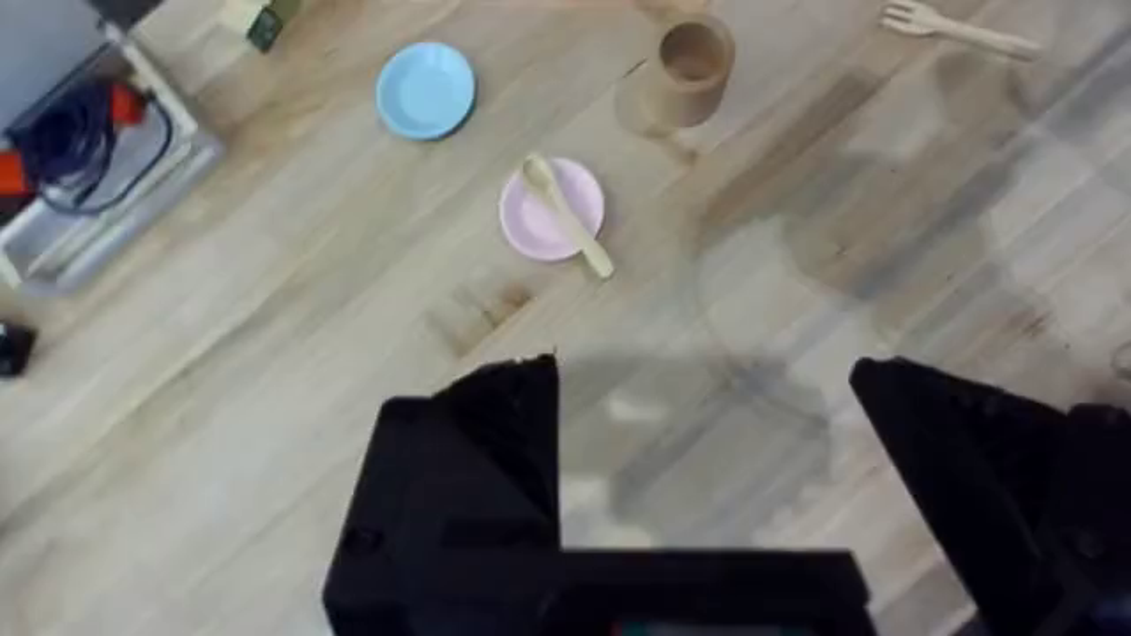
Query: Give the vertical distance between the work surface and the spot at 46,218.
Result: 4cm
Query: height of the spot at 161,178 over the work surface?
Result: 2cm
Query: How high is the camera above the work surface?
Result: 48cm
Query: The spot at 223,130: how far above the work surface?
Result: 0cm
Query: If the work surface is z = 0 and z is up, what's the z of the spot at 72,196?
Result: 4cm
